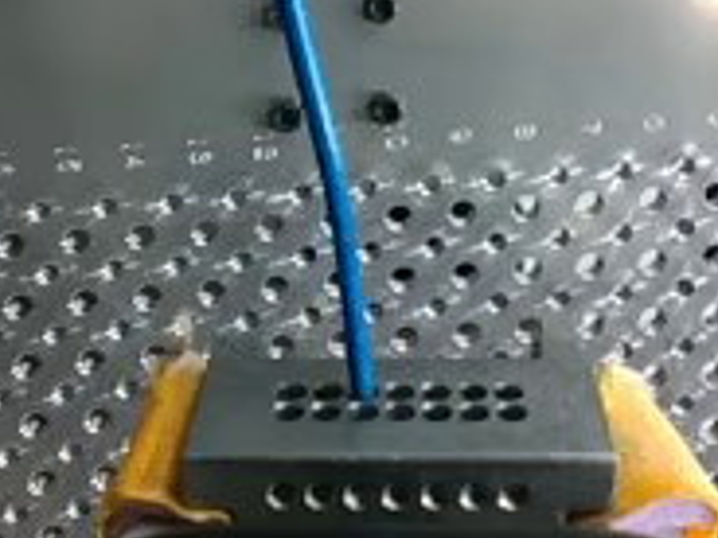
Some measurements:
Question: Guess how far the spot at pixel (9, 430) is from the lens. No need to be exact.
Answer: About 38 cm.

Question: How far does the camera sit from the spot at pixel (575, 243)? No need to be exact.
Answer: Its depth is about 37 cm.

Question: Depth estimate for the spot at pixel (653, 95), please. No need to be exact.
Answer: Its depth is about 36 cm.

